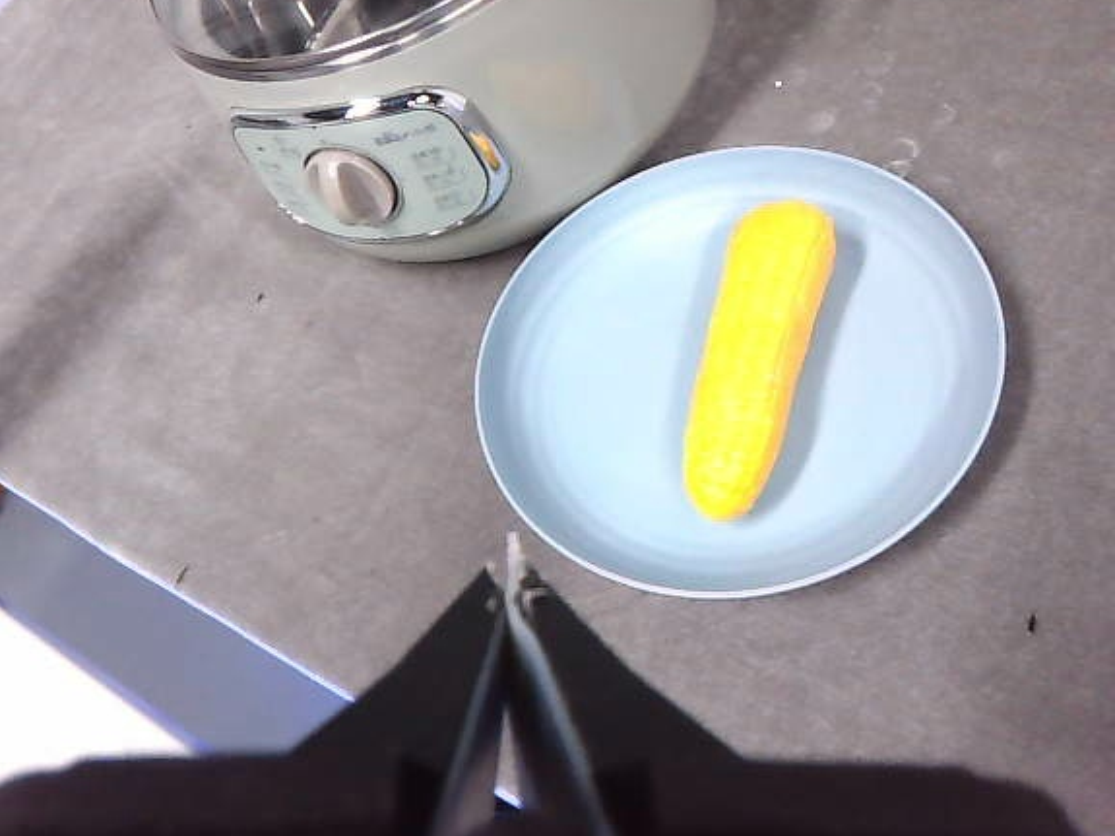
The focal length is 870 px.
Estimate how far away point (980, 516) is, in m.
0.30
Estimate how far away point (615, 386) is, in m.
0.37
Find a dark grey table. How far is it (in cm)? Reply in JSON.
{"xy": [167, 344], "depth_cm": 49.5}
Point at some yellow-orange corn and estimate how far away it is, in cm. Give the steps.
Position in the image: (761, 353)
Opposite edges: (706, 516), (796, 201)
Apparent size = √((796 − 706)² + (516 − 201)²) = 328 px
Real size ≈ 12.8 cm
Distance = focal length × real size ÷ apparent size = 870 × 12.8 ÷ 328 = 34.0 cm
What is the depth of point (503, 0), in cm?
31.4
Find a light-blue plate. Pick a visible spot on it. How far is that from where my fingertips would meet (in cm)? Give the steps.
Where the fingertips would meet: pixel (509, 586), depth ≈ 13.4 cm
Light-blue plate: pixel (573, 371), depth ≈ 38.4 cm
Ahead = object depth − fingertip depth = 38.4 − 13.4 = 25.0 cm
Right of the fingertips ≈ 2.8 cm
Down from the fingertips ≈ -4.6 cm
Distance = √(ahead² + right² + down²) = √(25.0² + 2.8² + (-4.6)²) = 25.6 cm
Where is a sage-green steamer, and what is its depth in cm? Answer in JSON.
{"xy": [592, 72], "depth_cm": 35.1}
